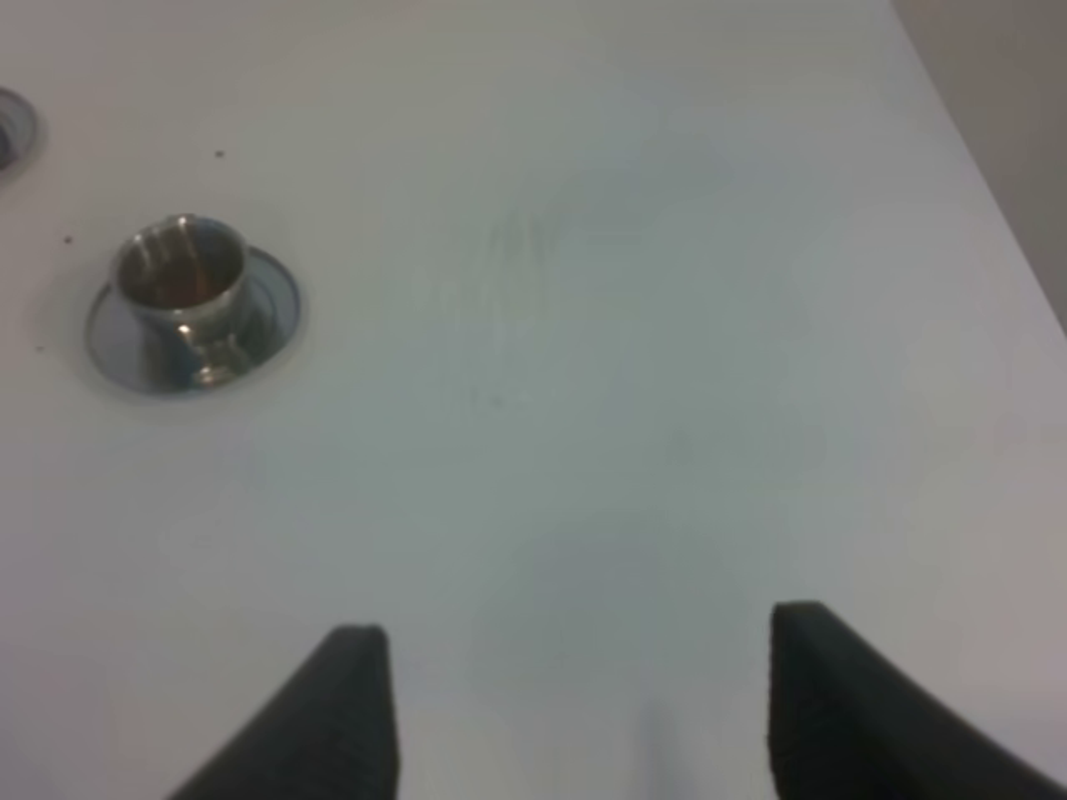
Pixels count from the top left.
[request] How far is the cup at (179, 274) from me, looking through this camera? Tell me briefly.
[reply] 44.5 centimeters from the camera.
[request] Can the hand, opened 9 centimeters, get around the cup at (179, 274)?
[reply] Yep.
[request] Give me a length estimate for the cup at (179, 274). Tell me briefly.
[reply] Looks like 7.3 centimeters.
